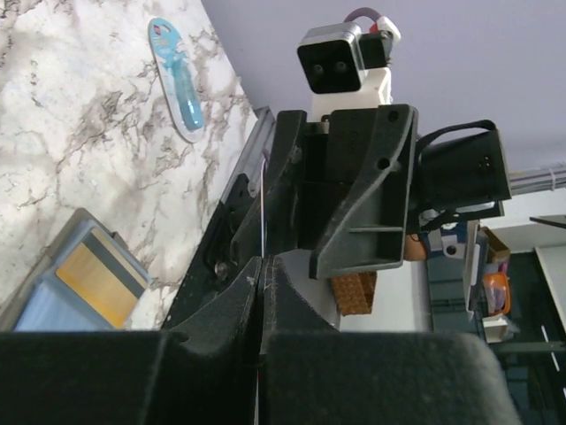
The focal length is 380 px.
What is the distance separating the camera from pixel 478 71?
0.655 metres

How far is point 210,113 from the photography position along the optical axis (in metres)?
0.602

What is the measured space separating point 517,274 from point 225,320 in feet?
10.584

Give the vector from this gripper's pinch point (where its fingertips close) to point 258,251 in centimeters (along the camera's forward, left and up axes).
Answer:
(6.7, 0.6, -0.1)

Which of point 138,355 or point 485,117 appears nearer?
point 138,355

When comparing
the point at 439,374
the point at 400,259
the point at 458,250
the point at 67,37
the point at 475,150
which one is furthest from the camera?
the point at 458,250

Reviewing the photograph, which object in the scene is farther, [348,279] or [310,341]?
[348,279]

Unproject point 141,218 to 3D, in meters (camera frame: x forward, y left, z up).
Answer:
(0.428, 0.159, -0.007)

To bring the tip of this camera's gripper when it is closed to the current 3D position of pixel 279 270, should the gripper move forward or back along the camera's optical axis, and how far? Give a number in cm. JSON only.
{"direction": "back", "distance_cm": 2.4}

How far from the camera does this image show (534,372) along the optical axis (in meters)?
2.365

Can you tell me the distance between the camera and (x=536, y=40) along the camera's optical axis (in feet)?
1.984

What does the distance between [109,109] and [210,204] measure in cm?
19.8

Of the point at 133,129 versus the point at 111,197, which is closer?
the point at 111,197

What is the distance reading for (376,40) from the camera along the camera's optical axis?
25.0cm

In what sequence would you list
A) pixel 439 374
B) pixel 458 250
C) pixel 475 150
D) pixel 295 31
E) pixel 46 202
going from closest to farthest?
pixel 439 374, pixel 475 150, pixel 46 202, pixel 295 31, pixel 458 250

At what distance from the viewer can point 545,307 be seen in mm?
2546

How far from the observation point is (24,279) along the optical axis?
11.79 inches

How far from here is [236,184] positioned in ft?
2.055

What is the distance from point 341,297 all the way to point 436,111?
52.0 centimetres

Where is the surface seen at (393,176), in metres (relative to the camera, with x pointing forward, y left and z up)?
(0.235, -0.068, 0.022)

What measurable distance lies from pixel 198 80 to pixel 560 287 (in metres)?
2.929

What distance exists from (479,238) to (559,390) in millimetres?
2223

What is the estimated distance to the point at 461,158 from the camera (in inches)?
11.45

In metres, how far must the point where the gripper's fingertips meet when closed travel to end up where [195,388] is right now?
0.105

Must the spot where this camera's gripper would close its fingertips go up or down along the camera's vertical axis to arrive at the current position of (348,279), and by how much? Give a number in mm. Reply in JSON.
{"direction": "down", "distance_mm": 150}

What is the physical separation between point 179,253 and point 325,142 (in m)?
0.283

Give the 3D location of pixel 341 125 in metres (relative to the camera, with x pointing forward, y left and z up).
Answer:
(0.263, -0.040, 0.059)
